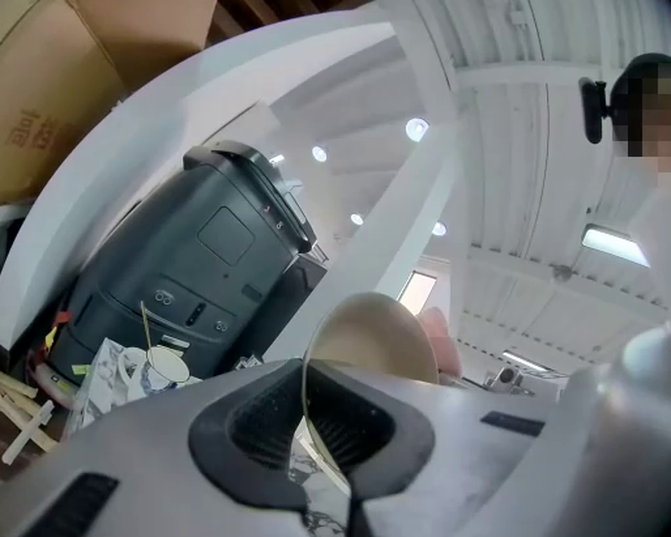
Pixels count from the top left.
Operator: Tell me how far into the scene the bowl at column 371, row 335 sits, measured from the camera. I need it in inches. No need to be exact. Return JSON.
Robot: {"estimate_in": 6}
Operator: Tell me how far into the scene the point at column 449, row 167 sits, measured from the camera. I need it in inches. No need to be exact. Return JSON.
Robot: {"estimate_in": 39}
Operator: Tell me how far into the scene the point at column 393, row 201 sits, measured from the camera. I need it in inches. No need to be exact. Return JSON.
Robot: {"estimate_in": 36}
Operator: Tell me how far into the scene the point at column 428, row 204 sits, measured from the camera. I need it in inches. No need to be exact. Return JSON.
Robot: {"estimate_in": 33}
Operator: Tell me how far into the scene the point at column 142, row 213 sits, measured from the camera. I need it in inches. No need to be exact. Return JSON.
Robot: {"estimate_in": 15}
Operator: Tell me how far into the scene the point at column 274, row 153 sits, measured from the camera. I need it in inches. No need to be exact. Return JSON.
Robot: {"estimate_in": 191}
